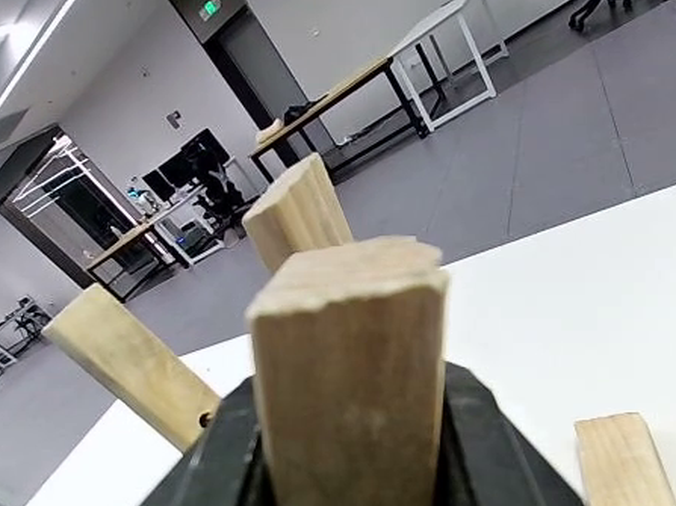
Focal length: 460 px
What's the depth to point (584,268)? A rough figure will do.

0.37 metres

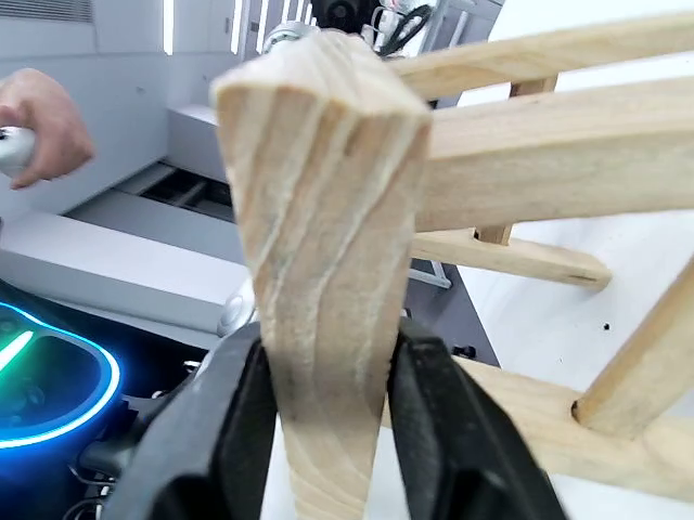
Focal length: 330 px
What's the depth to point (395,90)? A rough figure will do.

0.06 metres

